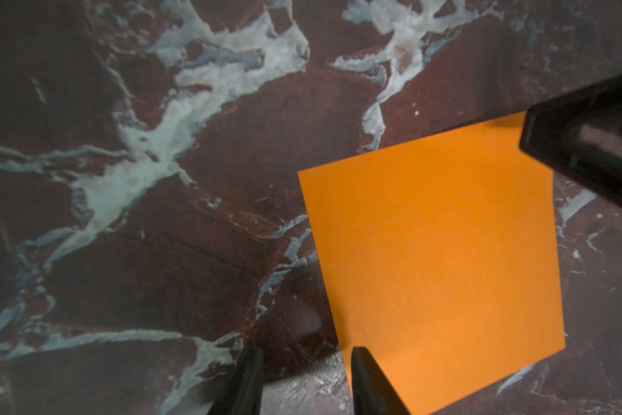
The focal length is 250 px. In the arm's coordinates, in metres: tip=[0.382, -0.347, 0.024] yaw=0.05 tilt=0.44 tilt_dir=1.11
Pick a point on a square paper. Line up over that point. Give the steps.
Square paper: at (430, 258)
Spot straight below the gripper: (303, 347)
Error right in the picture ≈ 0.058 m
Error up in the picture ≈ 0.032 m
Picture right, in the arm's axes = (cos(yaw), sin(yaw)) = (cos(0.05), sin(0.05)) = (0.999, 0.050)
Picture up, in the arm's axes = (-sin(yaw), cos(yaw)) = (-0.050, 0.999)
Move = error right × picture right + error up × picture up = 0.058 × (0.999, 0.050) + 0.032 × (-0.050, 0.999) = (0.056, 0.035) m
New position = tip + move = (0.382, -0.347) + (0.056, 0.035) = (0.438, -0.312) m
Distance to move = √(0.056² + 0.035²) = 0.066 m
Lined up to begin with (within 0.02 m)? 0.066 ≥ 0.02, so no
